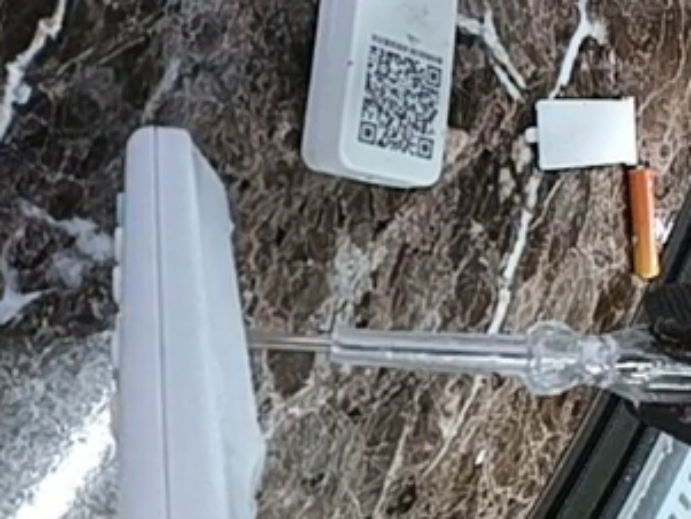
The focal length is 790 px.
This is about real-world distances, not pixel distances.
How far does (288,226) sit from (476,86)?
8.3 cm

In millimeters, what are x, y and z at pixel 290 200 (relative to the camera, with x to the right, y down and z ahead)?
(-15, -16, 211)

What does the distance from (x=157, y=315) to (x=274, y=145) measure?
9.9 centimetres

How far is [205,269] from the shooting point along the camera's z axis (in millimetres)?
130

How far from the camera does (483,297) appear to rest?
25.8cm

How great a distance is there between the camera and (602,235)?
0.294 m

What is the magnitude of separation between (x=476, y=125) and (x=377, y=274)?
0.060 m

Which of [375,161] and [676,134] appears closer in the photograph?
[375,161]

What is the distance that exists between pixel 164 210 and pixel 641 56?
9.40 inches

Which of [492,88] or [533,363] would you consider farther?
[492,88]

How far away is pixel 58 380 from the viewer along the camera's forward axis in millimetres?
178

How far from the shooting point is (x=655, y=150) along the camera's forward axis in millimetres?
313

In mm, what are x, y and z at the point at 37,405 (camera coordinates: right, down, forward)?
(-72, 36, 176)

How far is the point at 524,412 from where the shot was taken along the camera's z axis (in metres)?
0.276

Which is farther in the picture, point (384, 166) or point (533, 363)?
point (384, 166)

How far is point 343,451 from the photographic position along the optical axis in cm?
23.0

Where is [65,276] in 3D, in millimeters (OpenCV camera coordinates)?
(-65, 5, 177)

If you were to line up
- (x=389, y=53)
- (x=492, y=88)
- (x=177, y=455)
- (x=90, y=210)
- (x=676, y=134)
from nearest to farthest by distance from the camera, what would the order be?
1. (x=177, y=455)
2. (x=90, y=210)
3. (x=389, y=53)
4. (x=492, y=88)
5. (x=676, y=134)

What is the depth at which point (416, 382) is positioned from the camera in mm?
244

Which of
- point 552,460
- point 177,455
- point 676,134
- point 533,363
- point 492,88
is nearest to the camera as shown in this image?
point 177,455

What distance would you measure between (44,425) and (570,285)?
19.0cm

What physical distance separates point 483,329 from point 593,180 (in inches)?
3.00

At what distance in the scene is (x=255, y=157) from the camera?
0.204 meters
